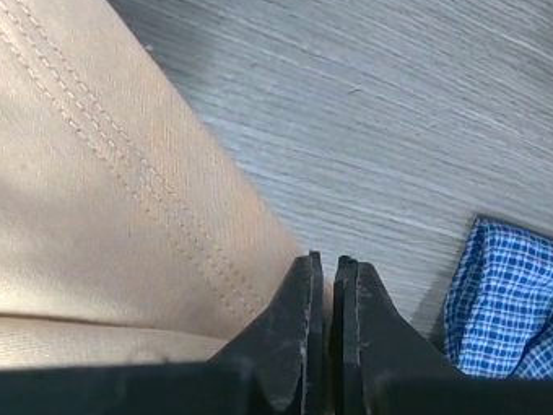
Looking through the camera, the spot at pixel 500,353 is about 0.29 m away.
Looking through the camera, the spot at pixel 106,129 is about 0.15 m away.
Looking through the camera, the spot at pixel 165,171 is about 0.16 m away.
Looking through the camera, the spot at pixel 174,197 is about 0.16 m away.
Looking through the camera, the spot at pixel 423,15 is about 0.24 m away.
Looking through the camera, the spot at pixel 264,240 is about 0.16 m away.
